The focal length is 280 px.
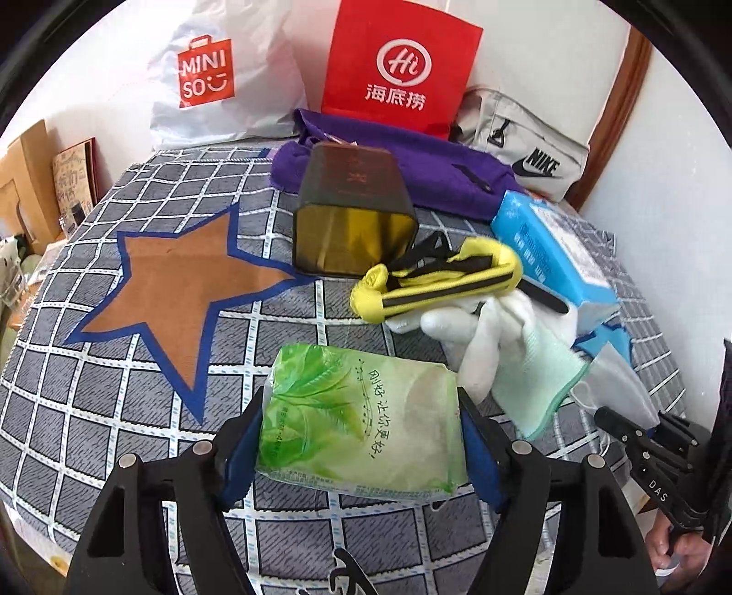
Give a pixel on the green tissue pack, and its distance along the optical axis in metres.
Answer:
(362,426), 0.089 metres

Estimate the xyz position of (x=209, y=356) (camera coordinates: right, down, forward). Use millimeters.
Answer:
(-90, 23, 147)

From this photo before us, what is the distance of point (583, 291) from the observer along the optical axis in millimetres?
182

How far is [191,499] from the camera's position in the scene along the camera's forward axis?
5.0 cm

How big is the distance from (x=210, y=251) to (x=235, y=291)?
5.1 cm

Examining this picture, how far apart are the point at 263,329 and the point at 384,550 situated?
0.14 m

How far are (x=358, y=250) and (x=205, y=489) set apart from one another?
0.546 ft

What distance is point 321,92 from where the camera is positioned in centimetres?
35.8

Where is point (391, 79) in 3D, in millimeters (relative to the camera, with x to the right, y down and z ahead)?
(46, -369, 317)

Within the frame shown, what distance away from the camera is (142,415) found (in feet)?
0.38

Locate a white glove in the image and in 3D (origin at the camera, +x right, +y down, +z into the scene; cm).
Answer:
[485,334], at (6.5, 0.9, 13.8)

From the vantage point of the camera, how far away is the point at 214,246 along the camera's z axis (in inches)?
7.83

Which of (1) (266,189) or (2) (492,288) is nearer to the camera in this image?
(2) (492,288)

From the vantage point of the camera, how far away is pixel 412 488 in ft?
0.26

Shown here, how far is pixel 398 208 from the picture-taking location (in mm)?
168

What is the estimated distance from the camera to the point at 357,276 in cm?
21.1

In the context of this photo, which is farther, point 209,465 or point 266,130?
point 266,130

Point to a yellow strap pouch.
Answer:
(435,284)

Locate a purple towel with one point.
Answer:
(412, 170)

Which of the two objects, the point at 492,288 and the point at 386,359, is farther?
the point at 492,288

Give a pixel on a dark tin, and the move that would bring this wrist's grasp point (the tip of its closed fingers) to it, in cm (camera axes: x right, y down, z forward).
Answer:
(357, 229), offset (-0.2, -9.1, 4.3)

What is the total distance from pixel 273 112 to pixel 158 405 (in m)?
0.39
